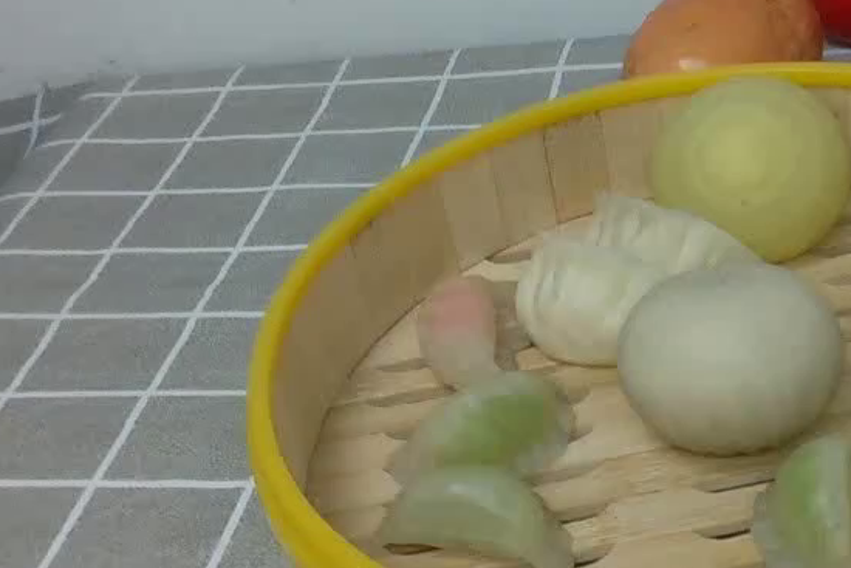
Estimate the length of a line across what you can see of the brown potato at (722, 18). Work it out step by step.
Real size ~ 5.9 cm
Edge pixels: (639, 26), (815, 10)
Apparent size = sqrt((815 - 639)**2 + (26 - 10)**2) = 177 px
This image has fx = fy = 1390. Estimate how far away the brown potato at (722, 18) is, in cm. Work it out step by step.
Depth = focal length * real size / apparent size = 1390 * 5.9 / 177 = 46.3 cm
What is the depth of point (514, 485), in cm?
32.5
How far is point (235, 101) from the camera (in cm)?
56.8
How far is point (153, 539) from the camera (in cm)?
36.9
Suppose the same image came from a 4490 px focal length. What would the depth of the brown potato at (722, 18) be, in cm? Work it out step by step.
Depth = focal length * real size / apparent size = 4490 * 5.9 / 177 = 149.7 cm
